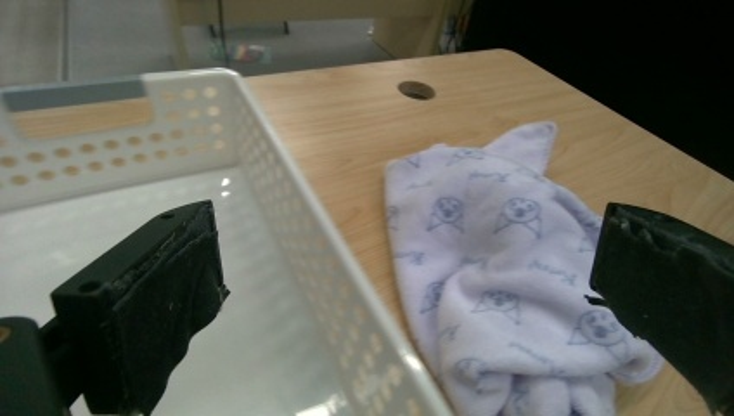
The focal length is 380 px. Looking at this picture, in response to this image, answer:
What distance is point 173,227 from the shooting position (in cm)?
7.3

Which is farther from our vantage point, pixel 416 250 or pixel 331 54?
pixel 331 54

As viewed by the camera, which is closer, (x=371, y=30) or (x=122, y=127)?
(x=122, y=127)

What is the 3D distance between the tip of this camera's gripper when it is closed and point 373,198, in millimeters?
211

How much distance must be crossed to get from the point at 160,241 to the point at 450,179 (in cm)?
22.6

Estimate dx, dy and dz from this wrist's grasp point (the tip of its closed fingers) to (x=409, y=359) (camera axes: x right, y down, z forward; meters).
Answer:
(0.006, 0.052, 0.032)

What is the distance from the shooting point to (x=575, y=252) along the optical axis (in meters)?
0.219

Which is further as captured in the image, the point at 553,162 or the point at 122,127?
the point at 553,162

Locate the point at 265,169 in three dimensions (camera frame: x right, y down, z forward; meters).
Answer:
(-0.068, -0.026, 0.257)

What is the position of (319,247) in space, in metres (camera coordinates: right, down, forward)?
(-0.024, 0.021, 0.196)

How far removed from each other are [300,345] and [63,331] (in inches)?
7.05

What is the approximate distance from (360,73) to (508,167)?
0.299 meters

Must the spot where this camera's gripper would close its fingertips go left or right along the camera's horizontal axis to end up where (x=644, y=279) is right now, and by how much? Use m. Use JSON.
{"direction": "right", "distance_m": 0.045}

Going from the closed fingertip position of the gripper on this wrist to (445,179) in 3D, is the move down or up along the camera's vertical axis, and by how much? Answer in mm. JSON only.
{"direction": "up", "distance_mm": 27}

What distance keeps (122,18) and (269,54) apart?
2.721ft

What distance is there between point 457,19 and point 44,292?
1.859 m

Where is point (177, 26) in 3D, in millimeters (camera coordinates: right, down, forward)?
(-640, -614, 1267)

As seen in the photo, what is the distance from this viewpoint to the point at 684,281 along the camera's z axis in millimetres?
66

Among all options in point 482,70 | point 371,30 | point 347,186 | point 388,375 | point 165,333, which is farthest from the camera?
point 371,30

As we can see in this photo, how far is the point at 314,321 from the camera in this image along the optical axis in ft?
0.763

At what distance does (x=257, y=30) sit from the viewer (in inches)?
83.08

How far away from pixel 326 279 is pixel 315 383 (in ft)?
0.200

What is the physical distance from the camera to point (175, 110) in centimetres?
27.9

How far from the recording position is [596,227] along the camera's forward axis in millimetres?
260

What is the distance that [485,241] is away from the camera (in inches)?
9.50

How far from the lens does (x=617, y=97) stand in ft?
3.454

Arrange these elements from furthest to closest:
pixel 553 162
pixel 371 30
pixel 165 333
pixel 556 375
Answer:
1. pixel 371 30
2. pixel 553 162
3. pixel 556 375
4. pixel 165 333
